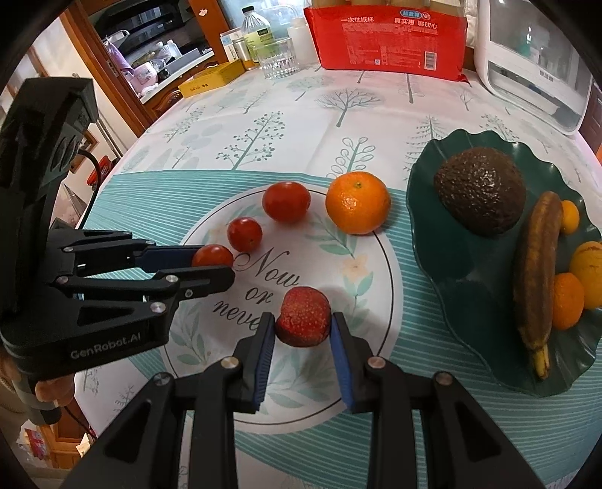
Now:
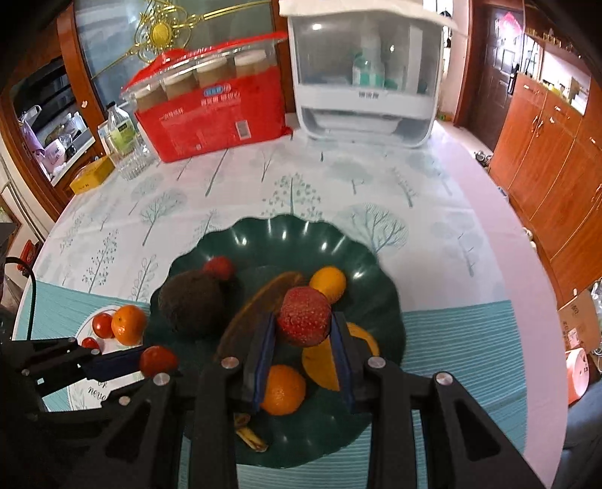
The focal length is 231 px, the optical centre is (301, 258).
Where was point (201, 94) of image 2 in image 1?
[397, 12]
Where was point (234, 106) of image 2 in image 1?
[429, 35]
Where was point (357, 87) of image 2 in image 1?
[537, 65]
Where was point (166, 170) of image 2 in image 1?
[333, 74]
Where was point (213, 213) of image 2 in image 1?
[432, 119]
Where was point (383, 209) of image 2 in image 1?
[566, 175]
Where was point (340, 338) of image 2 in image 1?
on the gripper
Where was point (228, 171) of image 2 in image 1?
[425, 91]
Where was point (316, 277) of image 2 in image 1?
[564, 205]
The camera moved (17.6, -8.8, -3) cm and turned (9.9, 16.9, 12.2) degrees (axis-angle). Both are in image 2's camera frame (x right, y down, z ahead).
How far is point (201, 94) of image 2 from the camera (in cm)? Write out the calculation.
In image 1: (397, 12)
Lens distortion: too large to triangulate
Depth ≈ 29.1 cm
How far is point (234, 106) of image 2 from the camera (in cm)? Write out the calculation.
In image 1: (429, 35)
Lens distortion: too large to triangulate
Depth ≈ 32.5 cm
